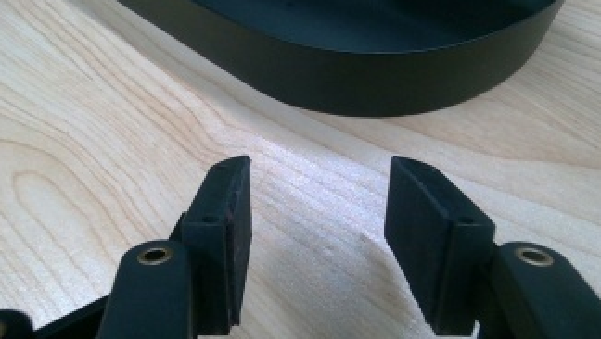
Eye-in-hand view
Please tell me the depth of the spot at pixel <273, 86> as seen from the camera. I'd say 0.144 m.
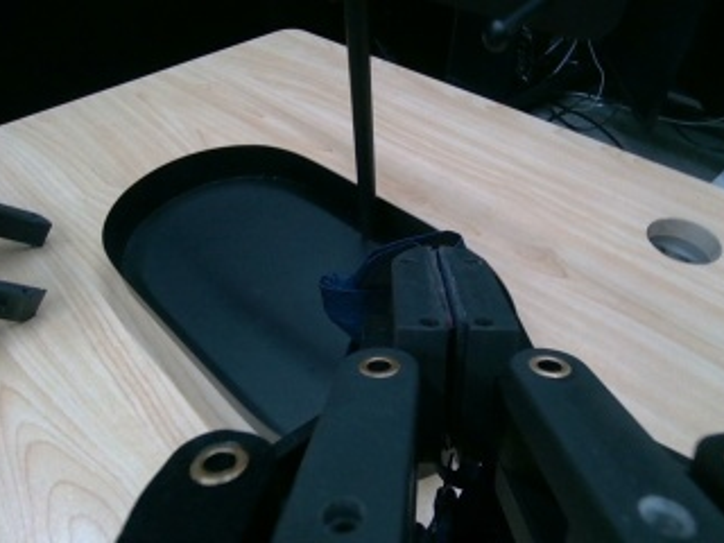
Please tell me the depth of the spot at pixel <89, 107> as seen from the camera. I'd say 0.520 m.
